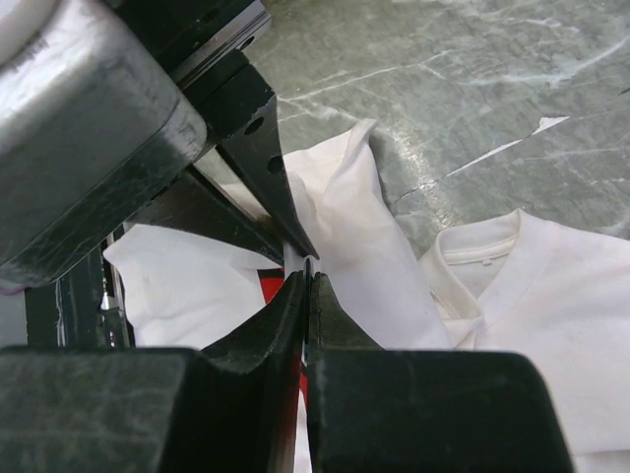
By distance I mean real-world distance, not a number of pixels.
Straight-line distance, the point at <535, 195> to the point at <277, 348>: 27.8 cm.
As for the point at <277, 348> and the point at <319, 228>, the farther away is the point at <319, 228>.
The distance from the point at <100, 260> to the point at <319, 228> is 29.5 cm.
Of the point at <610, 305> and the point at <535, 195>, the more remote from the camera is the point at <535, 195>.
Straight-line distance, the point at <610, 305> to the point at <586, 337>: 2.5 cm.
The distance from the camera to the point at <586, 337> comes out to 24.0 cm.
